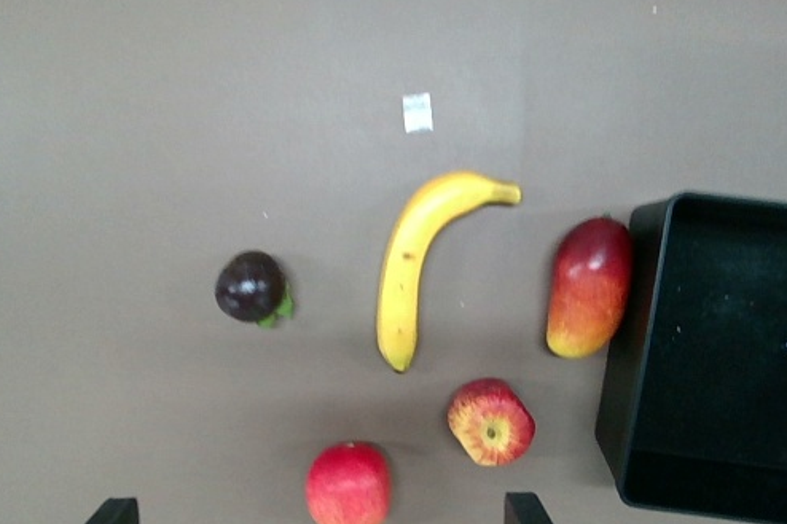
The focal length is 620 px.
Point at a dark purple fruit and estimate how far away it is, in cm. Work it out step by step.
Position in the image: (252, 293)
Opposite edges: (215, 286), (285, 286)
Span in the image = 285 - 215 = 70 px
True span ≈ 5.9 cm
Distance from the camera = focal length * true span / span in the image = 620 * 5.9 / 70 = 52.3 cm
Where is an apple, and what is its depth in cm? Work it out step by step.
Position in the image: (493, 424)
Opposite edges: (463, 385), (517, 458)
Span in the image = sqrt((517 - 463)^2 + (458 - 385)^2) = 91 px
True span ≈ 7.4 cm
Distance from the camera = focal length * true span / span in the image = 620 * 7.4 / 91 = 50.4 cm
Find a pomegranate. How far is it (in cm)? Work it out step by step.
Position in the image: (348, 480)
Opposite edges: (306, 492), (389, 492)
Span in the image = 389 - 306 = 83 px
True span ≈ 7.1 cm
Distance from the camera = focal length * true span / span in the image = 620 * 7.1 / 83 = 53.0 cm
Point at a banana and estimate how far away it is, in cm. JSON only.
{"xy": [453, 193], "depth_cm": 51.4}
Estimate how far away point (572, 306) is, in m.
0.501
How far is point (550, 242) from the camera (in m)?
0.545
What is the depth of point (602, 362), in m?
0.554
